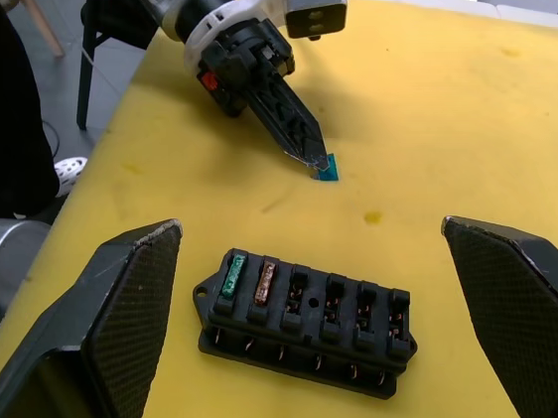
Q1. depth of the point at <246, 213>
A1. 9.1 in

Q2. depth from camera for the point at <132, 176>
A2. 9.3 in

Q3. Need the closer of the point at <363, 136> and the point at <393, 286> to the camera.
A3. the point at <393, 286>

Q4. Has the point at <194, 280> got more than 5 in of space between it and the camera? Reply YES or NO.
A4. YES

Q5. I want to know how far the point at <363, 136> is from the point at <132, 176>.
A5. 6.4 in

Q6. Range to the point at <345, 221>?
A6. 9.3 in

